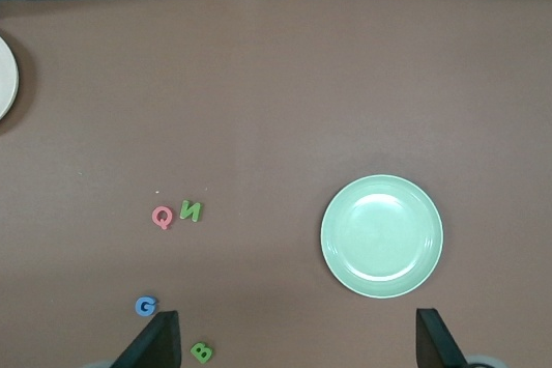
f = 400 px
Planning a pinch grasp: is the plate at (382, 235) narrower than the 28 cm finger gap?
yes
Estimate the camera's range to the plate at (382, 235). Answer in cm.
66.6 cm
